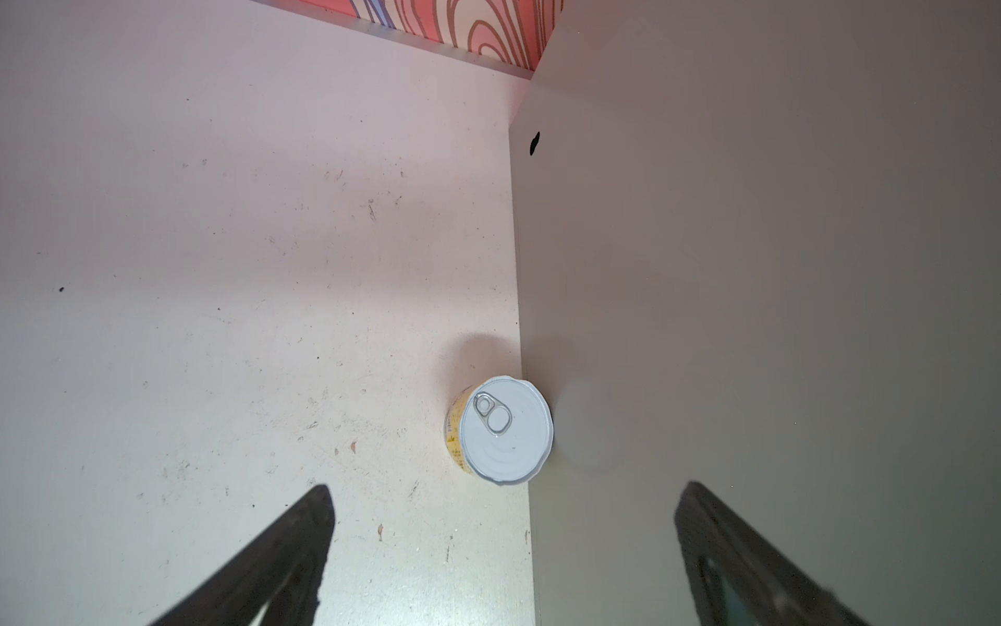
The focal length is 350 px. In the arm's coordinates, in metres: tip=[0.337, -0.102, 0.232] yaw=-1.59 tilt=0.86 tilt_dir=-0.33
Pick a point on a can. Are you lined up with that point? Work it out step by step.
Can: at (498, 420)
Spot straight below the gripper: (410, 464)
Offset right in the picture: about 0.055 m
Offset up in the picture: about 0.030 m
Picture right, in the arm's axes = (cos(yaw), sin(yaw)) = (cos(-1.59), sin(-1.59)) = (-0.019, -1.000)
Picture up, in the arm's axes = (-sin(yaw), cos(yaw)) = (1.000, -0.019)
Move = offset right * picture right + offset up * picture up = 0.055 * (-0.019, -1.000) + 0.030 * (1.000, -0.019) = (0.029, -0.056) m
Target = tip + move = (0.337, -0.102) + (0.029, -0.056) = (0.366, -0.158) m
Length of the move = sqrt(0.029^2 + (-0.056)^2) = 0.063 m
Lined up (within 0.02 m)? 0.063 >= 0.02, so no
